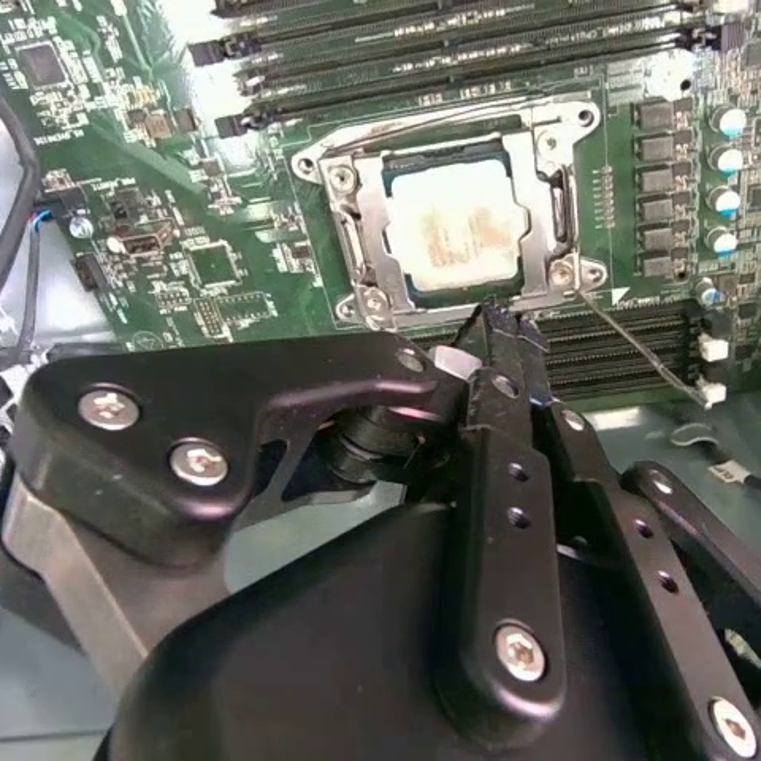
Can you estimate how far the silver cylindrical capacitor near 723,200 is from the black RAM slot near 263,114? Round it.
Between the black RAM slot near 263,114 and the silver cylindrical capacitor near 723,200, the distance is 6 inches.
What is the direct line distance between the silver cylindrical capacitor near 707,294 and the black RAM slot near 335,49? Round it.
The segment joining the silver cylindrical capacitor near 707,294 and the black RAM slot near 335,49 has a length of 6 inches.
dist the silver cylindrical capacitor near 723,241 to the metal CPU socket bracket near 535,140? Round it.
From the silver cylindrical capacitor near 723,241 to the metal CPU socket bracket near 535,140 it is 3 inches.
